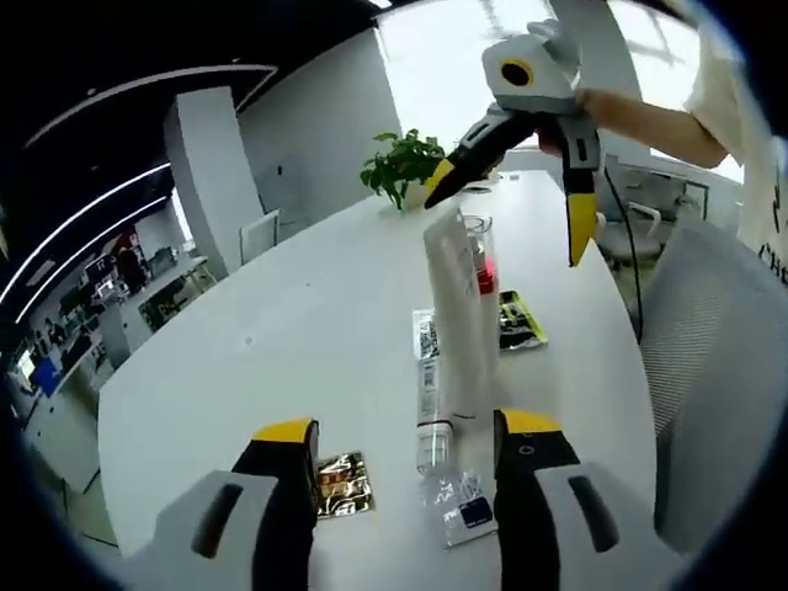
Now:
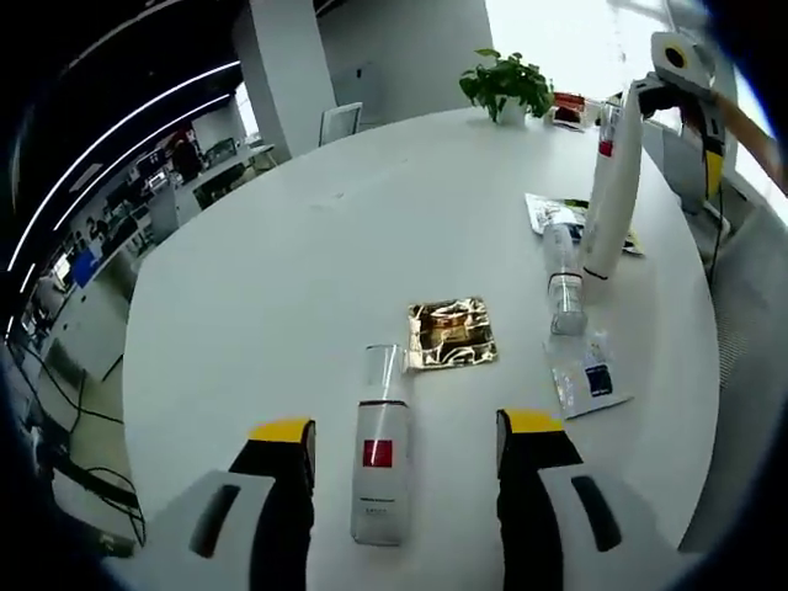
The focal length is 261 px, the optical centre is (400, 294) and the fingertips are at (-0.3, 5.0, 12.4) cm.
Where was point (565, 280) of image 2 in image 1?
[434, 428]
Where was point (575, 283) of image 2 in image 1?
[443, 431]
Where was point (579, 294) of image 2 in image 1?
[447, 441]
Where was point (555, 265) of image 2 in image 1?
[424, 411]
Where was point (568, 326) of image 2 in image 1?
[439, 471]
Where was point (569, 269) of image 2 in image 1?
[439, 415]
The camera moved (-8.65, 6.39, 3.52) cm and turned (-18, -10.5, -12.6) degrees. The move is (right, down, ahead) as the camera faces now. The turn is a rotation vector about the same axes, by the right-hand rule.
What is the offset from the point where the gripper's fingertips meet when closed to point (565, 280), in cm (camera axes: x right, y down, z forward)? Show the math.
Same point in image 1: (434, 428)
Lens distortion: too large to triangulate
Depth ~ 17.6 cm
Right of the camera ~ 13.1 cm
Down from the camera ~ -1.1 cm
Offset = (right, down, depth) - fingertips = (13.1, -1.1, 17.6) - (-0.3, 5.0, 12.4) = (13.4, -6.1, 5.2) cm
Is that point where the fingertips would close? no
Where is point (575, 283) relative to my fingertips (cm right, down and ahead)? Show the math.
Same point in image 1: (443, 431)
Lens distortion: too large to triangulate
Depth ~ 17.0 cm
Right of the camera ~ 13.7 cm
Down from the camera ~ -0.8 cm
Offset = (right, down, depth) - fingertips = (13.7, -0.8, 17.0) - (-0.3, 5.0, 12.4) = (14.0, -5.8, 4.6) cm
Is that point where the fingertips would close? no
